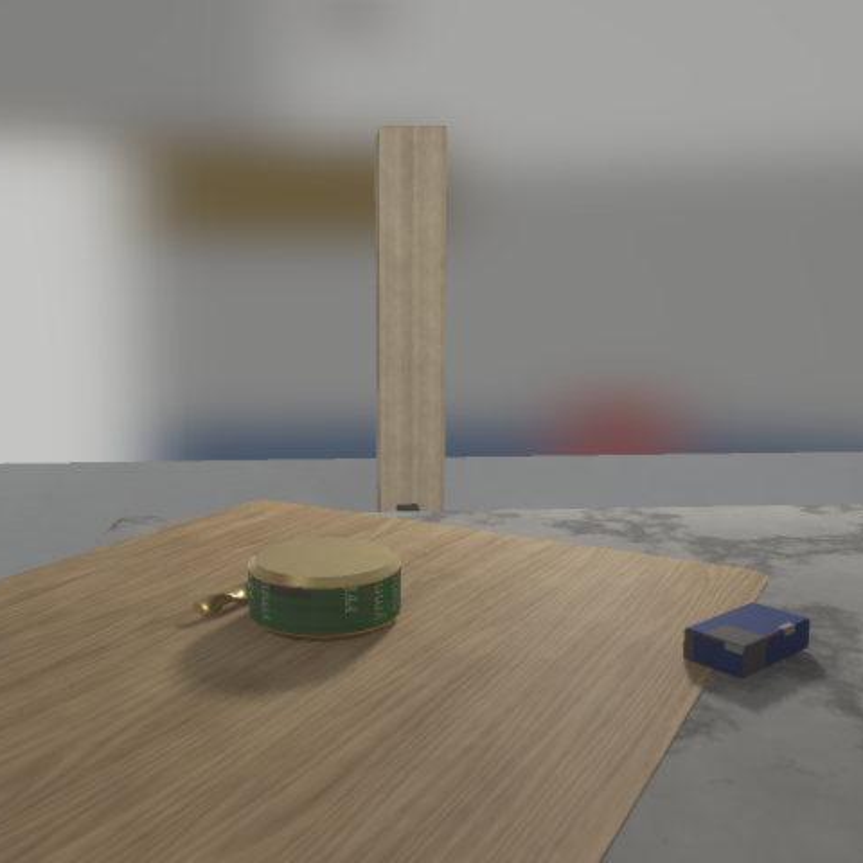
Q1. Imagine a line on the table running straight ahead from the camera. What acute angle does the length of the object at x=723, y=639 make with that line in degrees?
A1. 49

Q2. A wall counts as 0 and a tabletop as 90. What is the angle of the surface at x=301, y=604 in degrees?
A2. 0

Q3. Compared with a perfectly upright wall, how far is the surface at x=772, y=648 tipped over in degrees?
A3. 1

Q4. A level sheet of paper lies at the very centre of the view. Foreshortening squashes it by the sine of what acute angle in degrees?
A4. 9

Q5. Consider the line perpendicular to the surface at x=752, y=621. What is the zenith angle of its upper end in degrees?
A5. 0

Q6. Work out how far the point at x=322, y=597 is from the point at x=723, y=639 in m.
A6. 0.197

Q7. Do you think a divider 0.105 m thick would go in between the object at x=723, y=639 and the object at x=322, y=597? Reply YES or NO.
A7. YES

